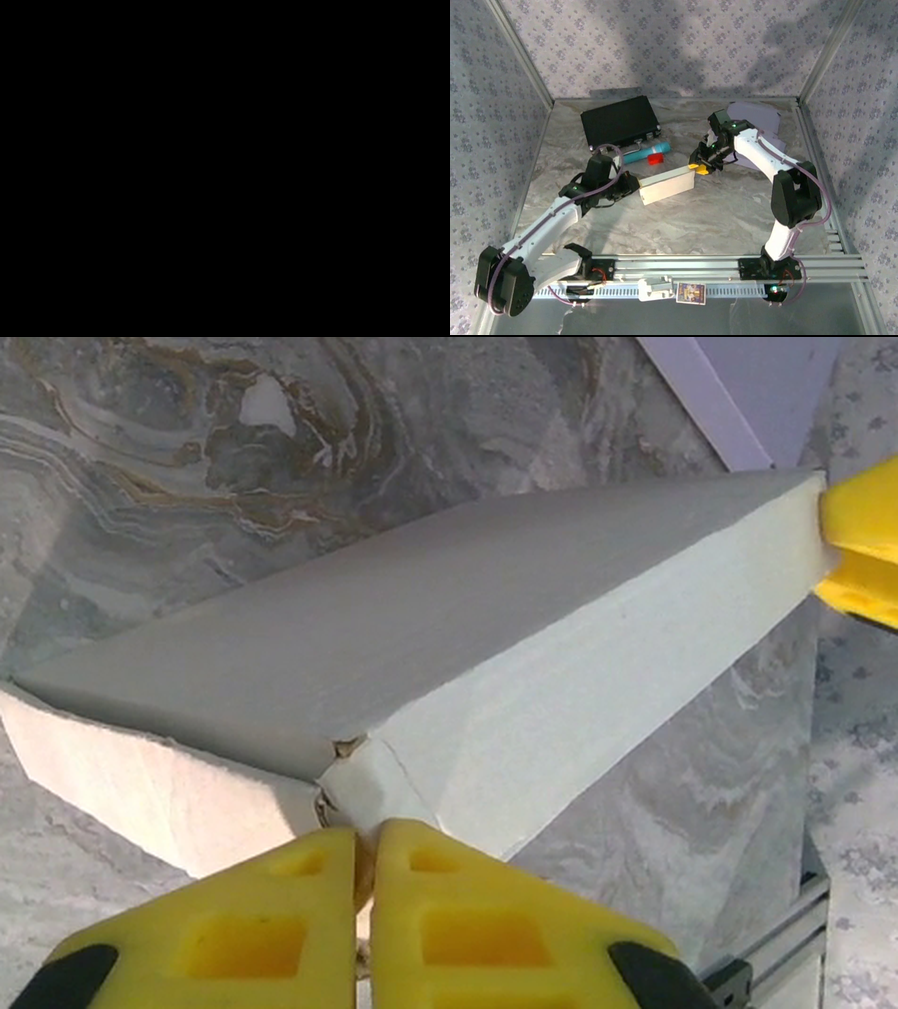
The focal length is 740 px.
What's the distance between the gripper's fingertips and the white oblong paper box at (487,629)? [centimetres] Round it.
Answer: 5 cm
